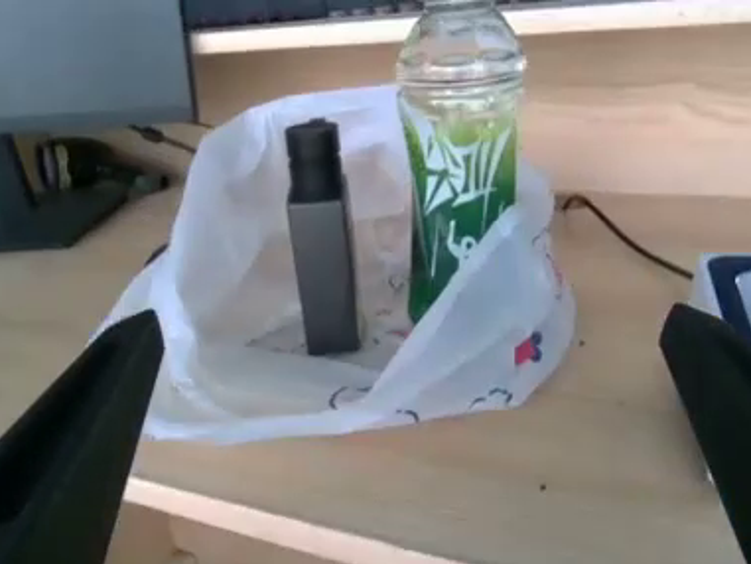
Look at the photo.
Going from the pump bottle at pixel [316, 249] to the green-label bottle at pixel [462, 168], what are the camera-frame left/right, up/down and forward/back distances?
1. right: 8.1 centimeters, down: 3.4 centimeters and back: 5.4 centimeters
2. left: 8.1 centimeters, down: 3.4 centimeters and back: 5.4 centimeters
3. right: 8.1 centimeters, up: 3.4 centimeters and back: 5.4 centimeters
4. left: 8.1 centimeters, up: 3.4 centimeters and back: 5.4 centimeters
3.
Robot gripper fingers open to 2 centimeters: is the pump bottle at pixel [316, 249] narrow enough to fit between them?
1. No
2. Yes
1.
